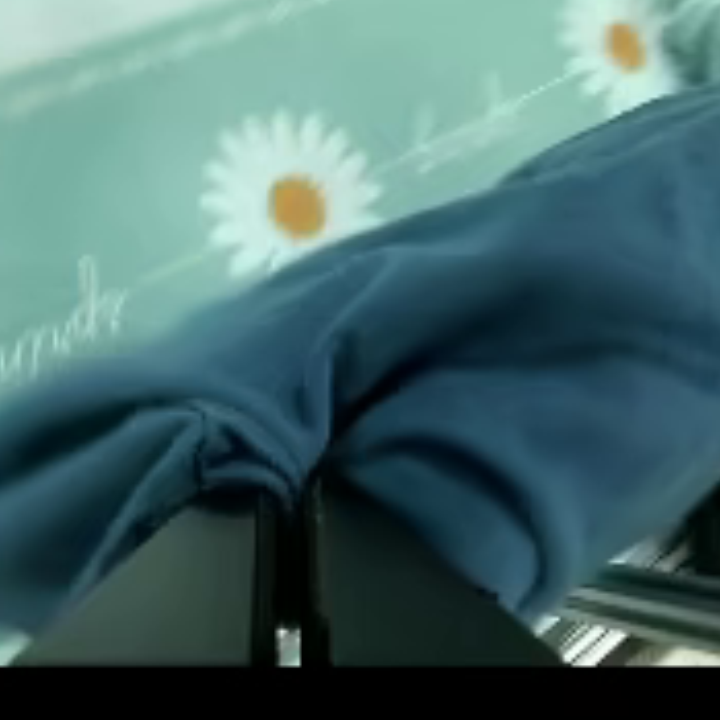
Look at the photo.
The spot at (216, 47) has a depth from the camera of 57.2 centimeters.
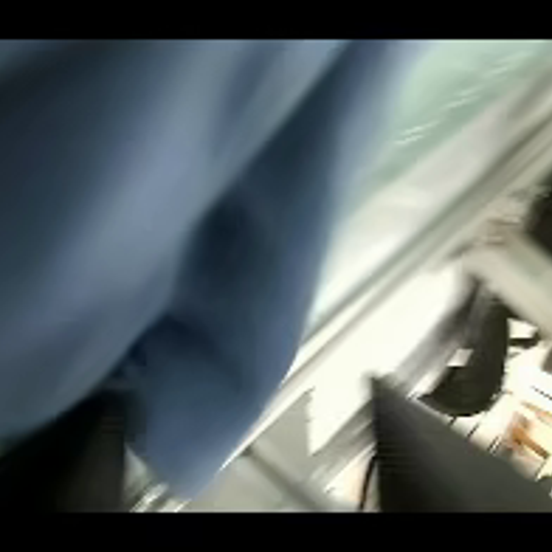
The spot at (497, 254) has a depth from the camera of 42.1 centimeters.
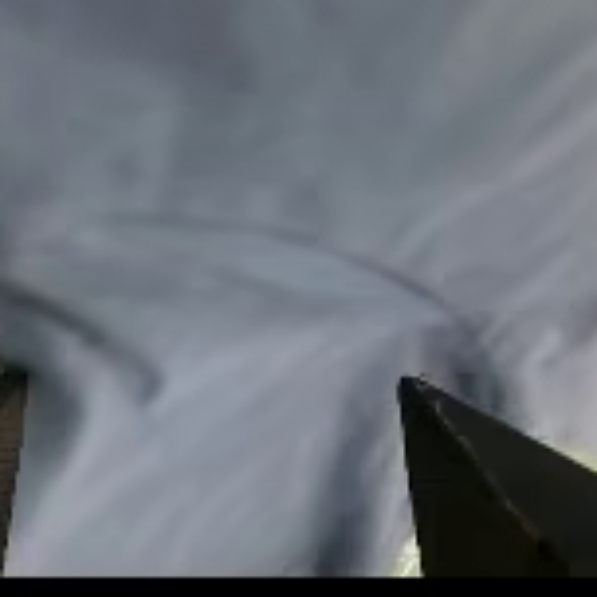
The spot at (532, 296) has a depth from the camera of 34.6 centimeters.
